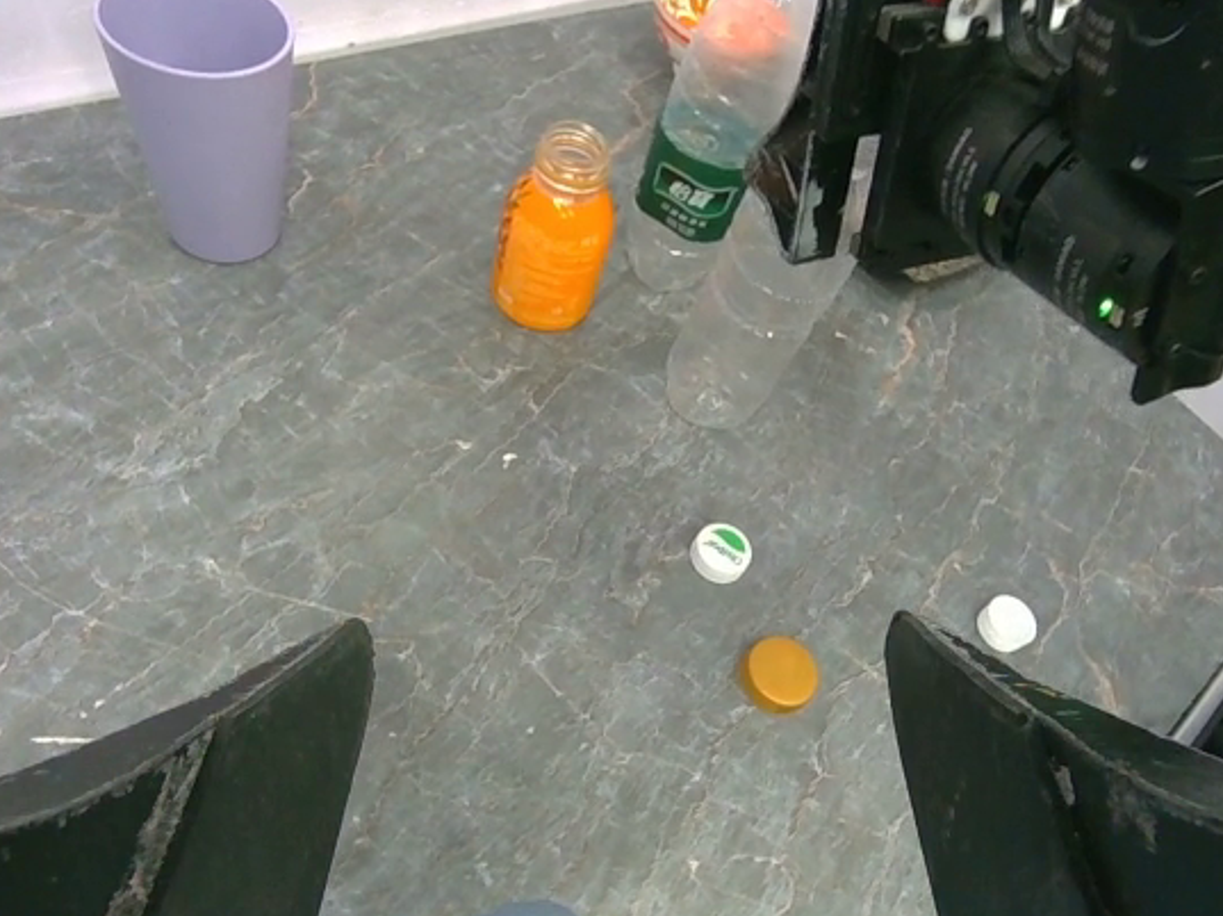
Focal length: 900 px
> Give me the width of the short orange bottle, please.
5.9cm.
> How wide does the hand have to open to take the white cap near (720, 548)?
3.2cm.
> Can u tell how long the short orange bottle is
11.9cm.
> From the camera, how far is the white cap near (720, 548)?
48.9cm.
